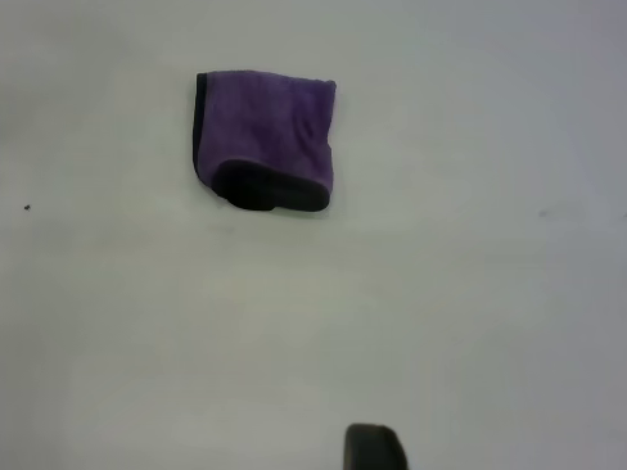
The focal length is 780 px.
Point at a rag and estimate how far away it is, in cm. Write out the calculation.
Position in the image: (266, 140)
Edge pixels: (192, 139), (327, 143)
Apparent span = sqrt((327 - 192)^2 + (143 - 139)^2) = 135 px
True span: about 10.0 cm
Distance = focal length * true span / apparent span = 780 * 10.0 / 135 = 57.8 cm
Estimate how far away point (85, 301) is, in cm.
53.5
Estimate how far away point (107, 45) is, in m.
0.662
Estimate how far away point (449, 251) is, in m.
0.546
